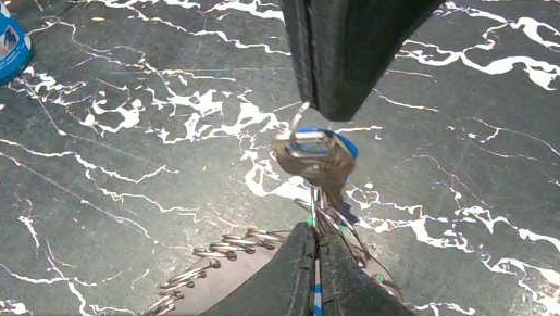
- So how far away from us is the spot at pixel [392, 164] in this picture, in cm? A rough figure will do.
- approx. 28 centimeters
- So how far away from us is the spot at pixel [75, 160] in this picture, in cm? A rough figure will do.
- approx. 32 centimeters
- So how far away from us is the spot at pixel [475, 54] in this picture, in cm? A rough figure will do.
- approx. 32 centimeters
